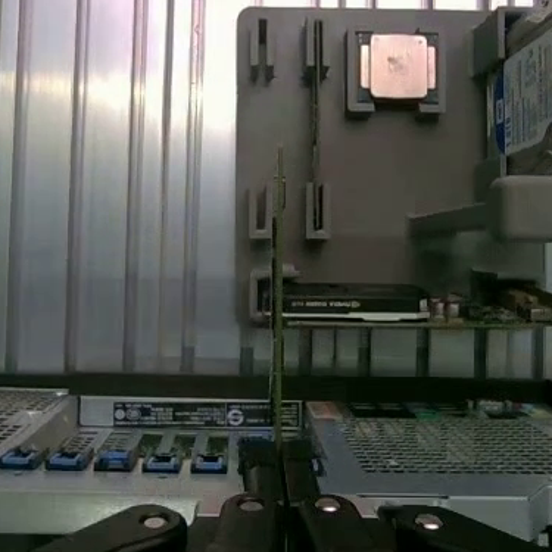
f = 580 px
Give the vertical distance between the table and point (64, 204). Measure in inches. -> 0.0 in
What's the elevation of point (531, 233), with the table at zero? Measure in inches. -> 5.7 in
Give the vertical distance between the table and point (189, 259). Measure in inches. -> 0.0 in
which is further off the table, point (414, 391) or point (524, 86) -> point (524, 86)
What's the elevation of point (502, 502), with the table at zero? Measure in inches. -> 6.7 in
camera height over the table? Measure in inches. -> 15.5 in
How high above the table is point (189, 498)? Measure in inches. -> 6.8 in
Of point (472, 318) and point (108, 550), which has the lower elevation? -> point (472, 318)
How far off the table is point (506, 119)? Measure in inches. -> 1.7 in
